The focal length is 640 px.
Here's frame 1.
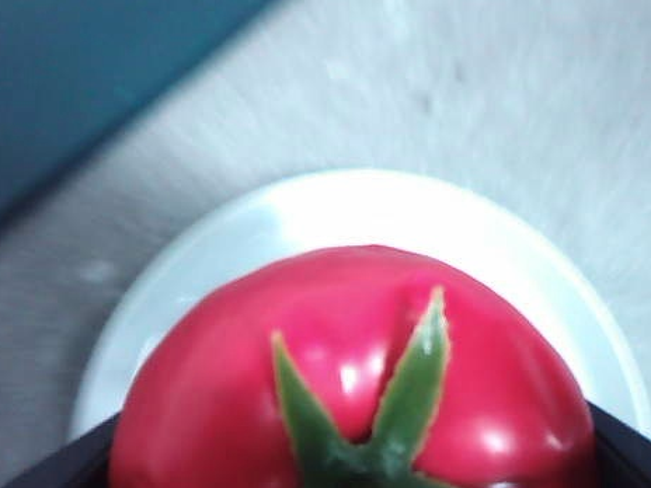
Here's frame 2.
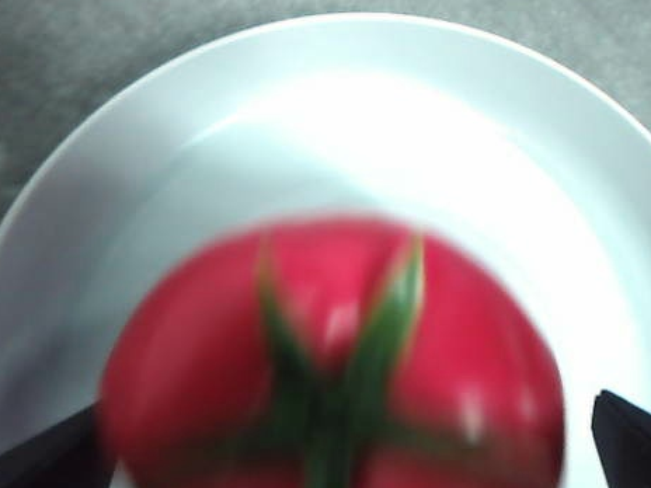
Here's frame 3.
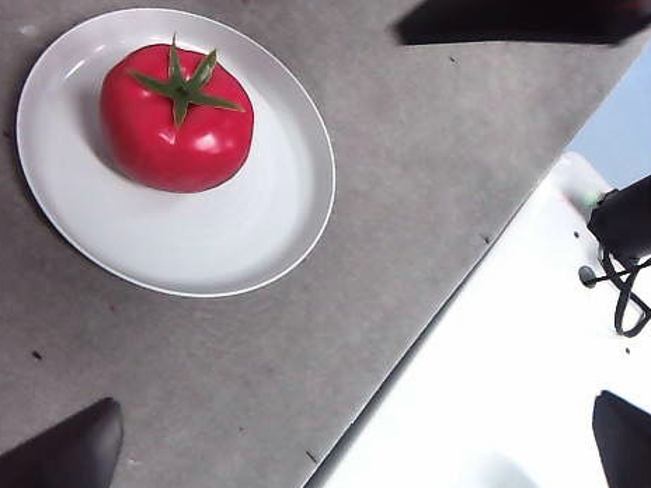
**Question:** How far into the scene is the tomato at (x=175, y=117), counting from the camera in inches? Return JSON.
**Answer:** {"result_in": 13.4}

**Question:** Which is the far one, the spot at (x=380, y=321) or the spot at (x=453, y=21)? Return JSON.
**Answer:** {"result": "spot at (x=380, y=321)"}

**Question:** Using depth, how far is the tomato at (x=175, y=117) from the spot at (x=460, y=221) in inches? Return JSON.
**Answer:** {"result_in": 9.4}

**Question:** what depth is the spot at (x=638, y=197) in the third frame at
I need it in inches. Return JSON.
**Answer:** {"result_in": 19.7}

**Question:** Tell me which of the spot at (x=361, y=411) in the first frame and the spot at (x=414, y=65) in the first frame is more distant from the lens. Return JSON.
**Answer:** {"result": "spot at (x=414, y=65) in the first frame"}

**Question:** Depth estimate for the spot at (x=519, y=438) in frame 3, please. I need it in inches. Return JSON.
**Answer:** {"result_in": 17.4}

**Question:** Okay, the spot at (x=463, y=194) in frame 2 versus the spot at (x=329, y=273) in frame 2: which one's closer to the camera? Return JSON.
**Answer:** {"result": "spot at (x=329, y=273) in frame 2"}

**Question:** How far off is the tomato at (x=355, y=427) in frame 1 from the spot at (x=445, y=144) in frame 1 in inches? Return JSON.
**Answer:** {"result_in": 7.8}

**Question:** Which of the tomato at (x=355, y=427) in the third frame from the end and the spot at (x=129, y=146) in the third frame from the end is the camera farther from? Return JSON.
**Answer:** {"result": "spot at (x=129, y=146) in the third frame from the end"}

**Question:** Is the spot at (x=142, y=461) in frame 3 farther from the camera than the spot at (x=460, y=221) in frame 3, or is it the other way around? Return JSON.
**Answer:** {"result": "spot at (x=460, y=221) in frame 3"}

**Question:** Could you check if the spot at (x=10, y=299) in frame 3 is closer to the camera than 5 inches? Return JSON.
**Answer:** {"result": false}

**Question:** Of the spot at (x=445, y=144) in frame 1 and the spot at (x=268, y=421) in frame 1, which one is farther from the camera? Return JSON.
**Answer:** {"result": "spot at (x=445, y=144) in frame 1"}

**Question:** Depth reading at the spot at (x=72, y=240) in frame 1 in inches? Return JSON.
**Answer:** {"result_in": 9.4}

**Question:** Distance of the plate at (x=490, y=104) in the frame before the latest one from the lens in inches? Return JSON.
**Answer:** {"result_in": 6.6}

